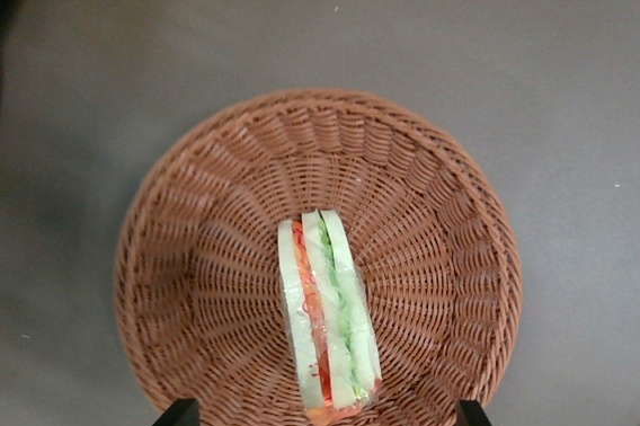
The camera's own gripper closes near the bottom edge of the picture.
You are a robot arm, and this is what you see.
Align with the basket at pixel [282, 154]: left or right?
left
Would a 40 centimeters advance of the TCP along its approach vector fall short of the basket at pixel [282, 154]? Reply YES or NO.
NO
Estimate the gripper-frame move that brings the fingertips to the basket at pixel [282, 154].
left: 2.0 inches, up: 4.3 inches and forward: 7.8 inches
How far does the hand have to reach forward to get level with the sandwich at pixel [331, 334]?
about 4.1 inches
